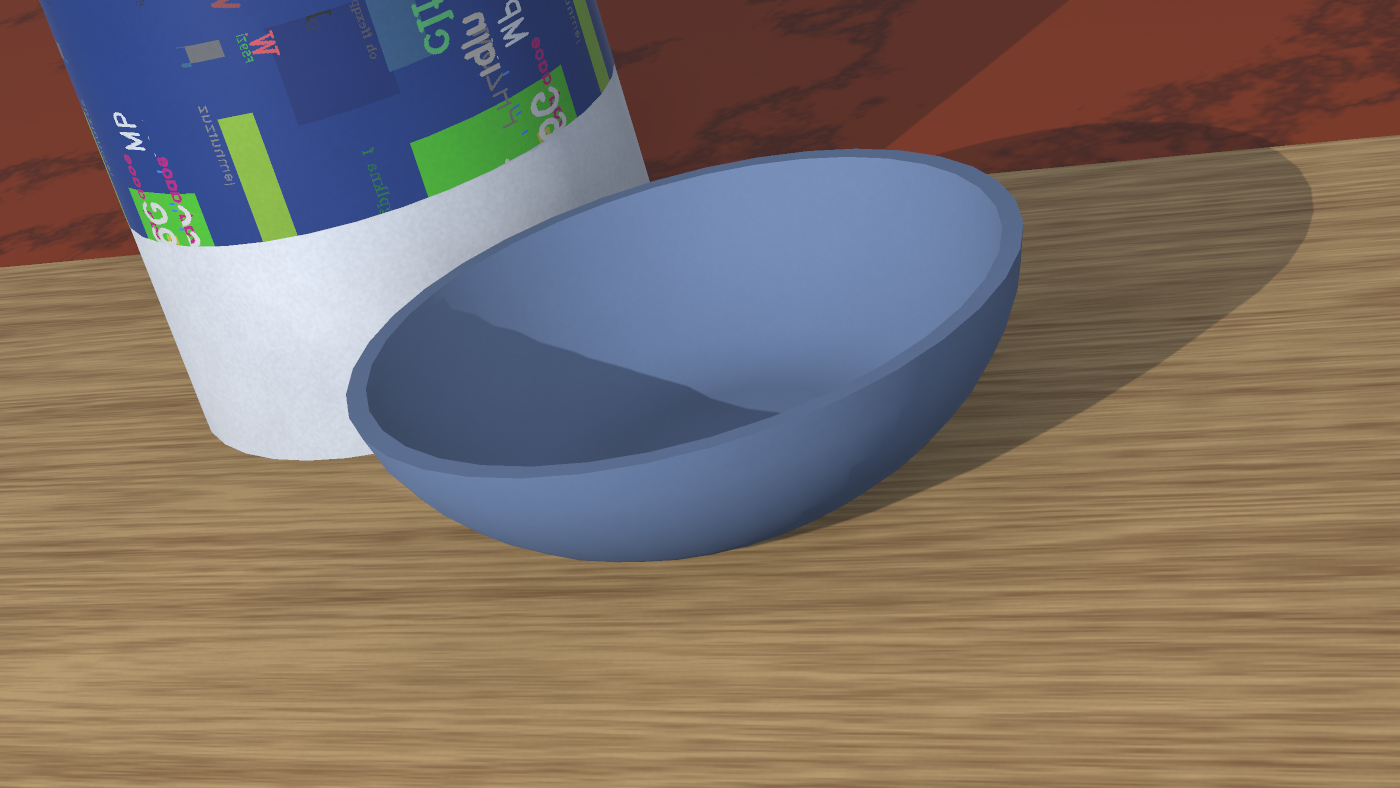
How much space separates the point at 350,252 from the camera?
407mm

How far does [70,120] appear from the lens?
0.661 m

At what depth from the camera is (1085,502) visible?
34.7 centimetres

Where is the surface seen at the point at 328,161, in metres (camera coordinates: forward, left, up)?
(0.400, 0.058, 0.036)

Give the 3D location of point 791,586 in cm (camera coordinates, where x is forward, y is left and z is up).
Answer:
(34.8, -1.2, -2.6)

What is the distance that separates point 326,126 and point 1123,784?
0.174m

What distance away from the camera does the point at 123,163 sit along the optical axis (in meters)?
0.417

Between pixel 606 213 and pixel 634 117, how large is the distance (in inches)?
5.29

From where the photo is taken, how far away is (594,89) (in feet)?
1.397

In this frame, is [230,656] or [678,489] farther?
[230,656]

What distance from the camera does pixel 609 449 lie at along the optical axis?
0.391 metres

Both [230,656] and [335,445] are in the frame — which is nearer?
[230,656]

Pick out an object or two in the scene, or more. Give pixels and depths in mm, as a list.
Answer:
- bowl (696, 354): 408 mm

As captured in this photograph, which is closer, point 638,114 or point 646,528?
point 646,528

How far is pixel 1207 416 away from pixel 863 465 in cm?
5.4

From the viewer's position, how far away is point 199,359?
0.433 m

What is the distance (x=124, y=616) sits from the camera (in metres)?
0.394

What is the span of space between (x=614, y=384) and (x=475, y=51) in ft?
0.186
